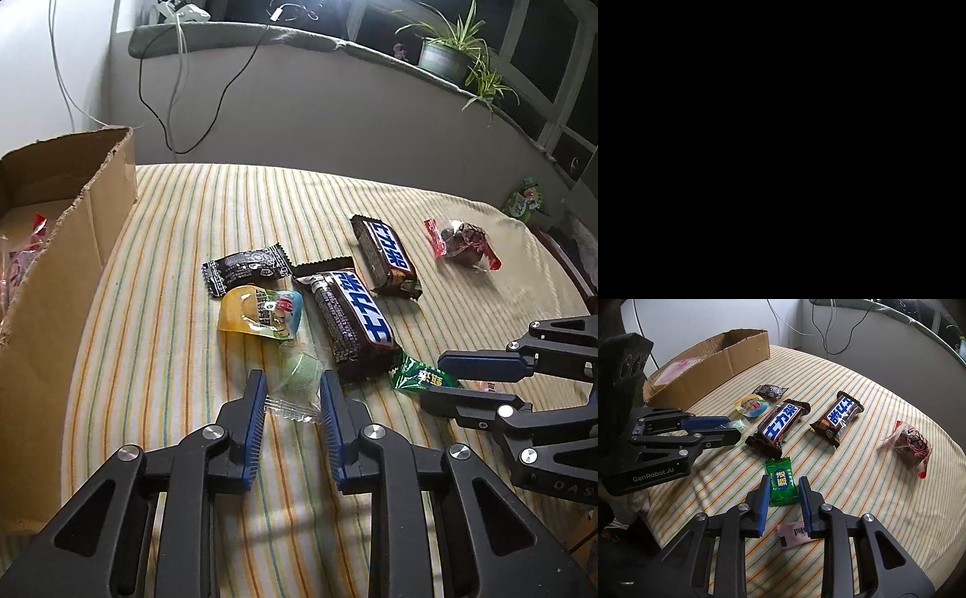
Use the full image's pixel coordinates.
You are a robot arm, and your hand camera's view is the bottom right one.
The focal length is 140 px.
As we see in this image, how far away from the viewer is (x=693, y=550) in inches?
1.55

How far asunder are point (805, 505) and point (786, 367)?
9.26 inches

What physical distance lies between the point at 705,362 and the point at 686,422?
0.106 metres

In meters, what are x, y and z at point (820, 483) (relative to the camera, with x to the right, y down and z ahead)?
(0.034, 0.036, 0.126)

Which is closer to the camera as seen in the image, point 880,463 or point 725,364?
point 880,463

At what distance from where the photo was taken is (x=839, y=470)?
0.430 ft

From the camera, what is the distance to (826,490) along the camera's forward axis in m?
0.122

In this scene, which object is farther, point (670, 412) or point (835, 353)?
point (835, 353)

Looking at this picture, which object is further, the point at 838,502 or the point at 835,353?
the point at 835,353

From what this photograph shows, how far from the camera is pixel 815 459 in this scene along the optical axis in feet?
0.456

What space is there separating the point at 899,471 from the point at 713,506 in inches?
8.01

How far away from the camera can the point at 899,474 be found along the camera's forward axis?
11.9 centimetres

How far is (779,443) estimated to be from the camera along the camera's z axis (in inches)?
5.30

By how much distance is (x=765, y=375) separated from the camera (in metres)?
0.222

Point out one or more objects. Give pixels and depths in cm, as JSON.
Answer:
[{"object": "green wrapped candy", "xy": [782, 483], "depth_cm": 12.0}, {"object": "pink wrapped candy", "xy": [796, 535], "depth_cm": 9.6}]

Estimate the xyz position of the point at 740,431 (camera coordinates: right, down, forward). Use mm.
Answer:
(-46, -14, 148)

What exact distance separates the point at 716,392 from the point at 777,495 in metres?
0.191

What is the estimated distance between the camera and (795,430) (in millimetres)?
158
